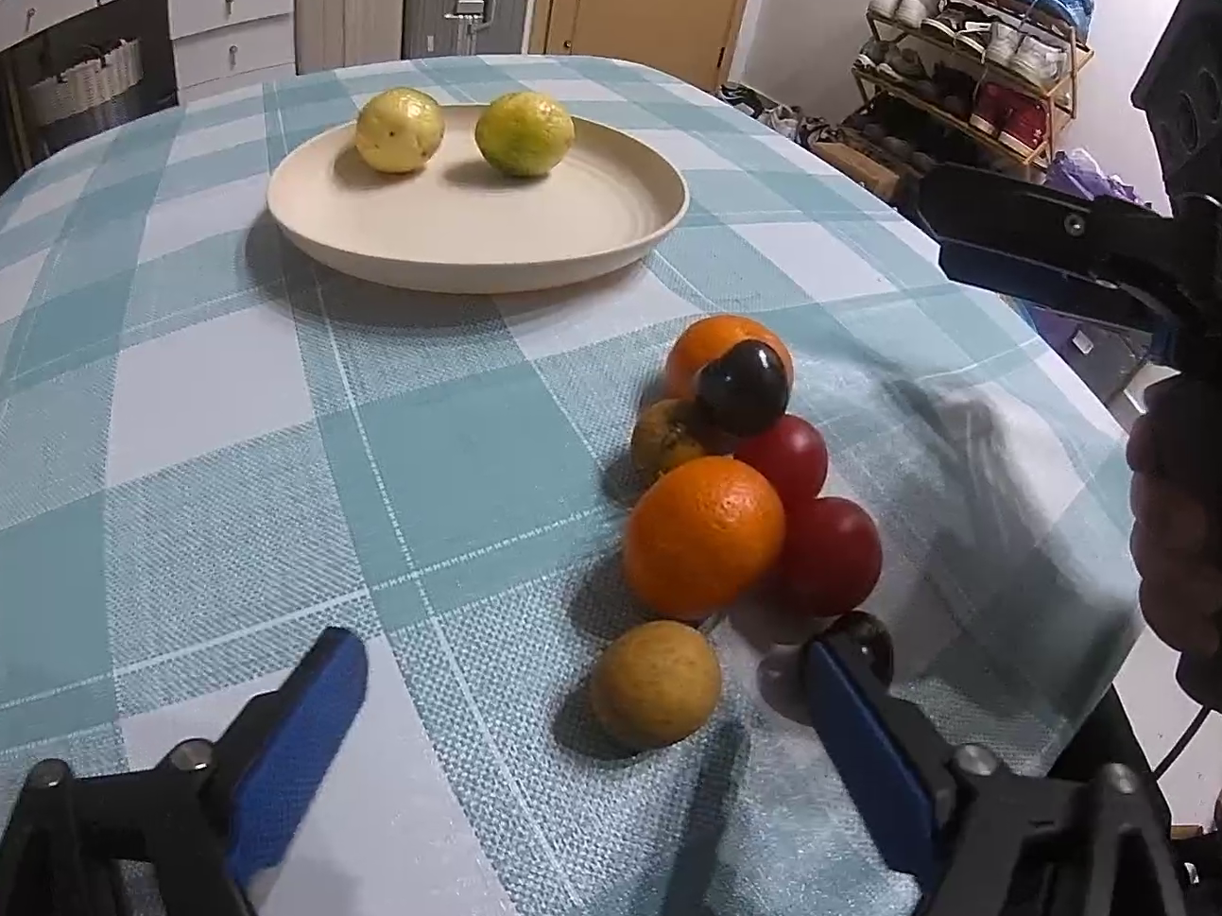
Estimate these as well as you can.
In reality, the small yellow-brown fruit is 3.0 cm wide.
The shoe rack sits 112.5 cm from the camera.
